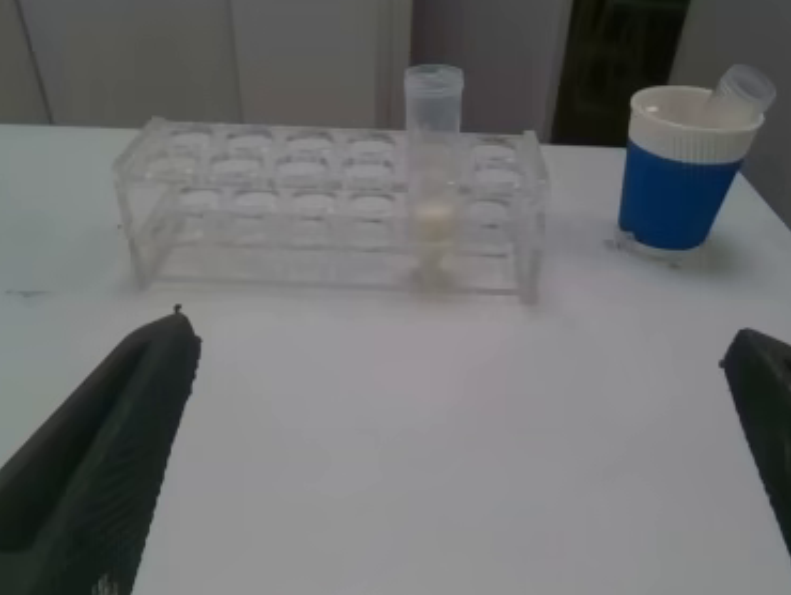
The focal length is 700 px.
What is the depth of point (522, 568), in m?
0.272
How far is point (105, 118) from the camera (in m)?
1.386
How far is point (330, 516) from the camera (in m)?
0.289
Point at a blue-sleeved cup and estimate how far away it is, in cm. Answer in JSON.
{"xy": [691, 140], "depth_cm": 39.8}
